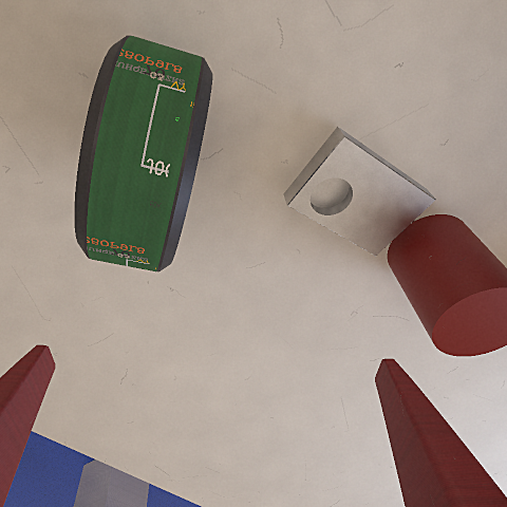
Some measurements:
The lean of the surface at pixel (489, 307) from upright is 90 deg.
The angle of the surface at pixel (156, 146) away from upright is 58 deg.
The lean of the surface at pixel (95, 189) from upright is 82 deg.
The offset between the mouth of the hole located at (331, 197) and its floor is 0.8 cm.
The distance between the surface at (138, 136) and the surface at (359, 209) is 13.5 cm.
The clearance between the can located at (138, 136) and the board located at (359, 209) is 5.5 cm.
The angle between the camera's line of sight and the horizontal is 52 deg.
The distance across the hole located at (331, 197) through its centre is 2.2 cm.
